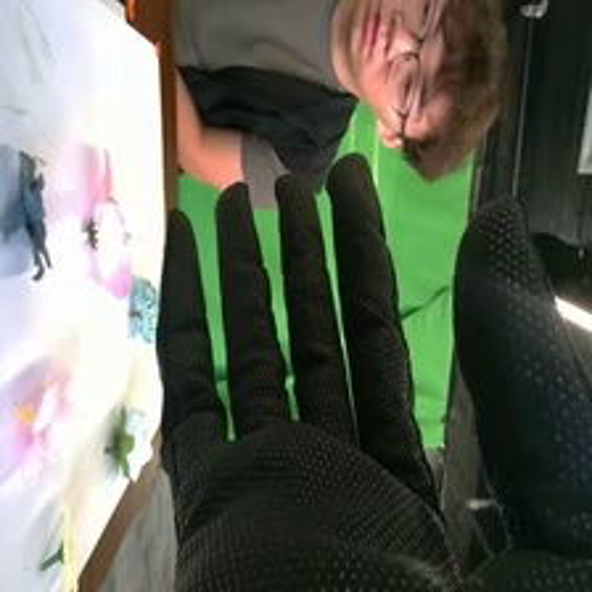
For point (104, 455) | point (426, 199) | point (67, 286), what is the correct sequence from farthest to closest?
1. point (426, 199)
2. point (104, 455)
3. point (67, 286)

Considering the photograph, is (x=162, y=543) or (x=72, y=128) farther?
(x=162, y=543)

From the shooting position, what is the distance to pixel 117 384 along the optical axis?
0.323 metres

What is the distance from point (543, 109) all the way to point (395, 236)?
1668 millimetres

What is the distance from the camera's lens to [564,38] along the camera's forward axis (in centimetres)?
203.0

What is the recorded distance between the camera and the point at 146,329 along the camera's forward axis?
13.66 inches

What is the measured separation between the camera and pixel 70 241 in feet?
0.826

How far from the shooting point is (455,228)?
1.436 metres

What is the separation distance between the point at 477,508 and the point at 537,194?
1508 millimetres

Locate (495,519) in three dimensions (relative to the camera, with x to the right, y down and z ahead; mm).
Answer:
(1533, 989, 2307)

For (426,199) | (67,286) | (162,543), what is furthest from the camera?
(162,543)

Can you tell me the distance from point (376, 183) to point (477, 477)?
1.966m

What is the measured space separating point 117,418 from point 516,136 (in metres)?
3.003

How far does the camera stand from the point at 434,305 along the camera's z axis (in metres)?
1.462

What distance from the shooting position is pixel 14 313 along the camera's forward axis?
0.671 ft

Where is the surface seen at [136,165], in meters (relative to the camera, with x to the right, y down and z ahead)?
(-0.191, -0.085, 0.347)

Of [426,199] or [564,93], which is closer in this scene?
[426,199]

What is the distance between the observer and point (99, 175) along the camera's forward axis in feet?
0.934

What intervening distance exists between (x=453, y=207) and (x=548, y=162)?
4.343 ft

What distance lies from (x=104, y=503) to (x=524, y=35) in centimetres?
311.9

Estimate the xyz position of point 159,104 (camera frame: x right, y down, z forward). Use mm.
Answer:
(-189, -145, 403)

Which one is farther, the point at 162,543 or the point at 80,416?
the point at 162,543

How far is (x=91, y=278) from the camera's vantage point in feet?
0.912
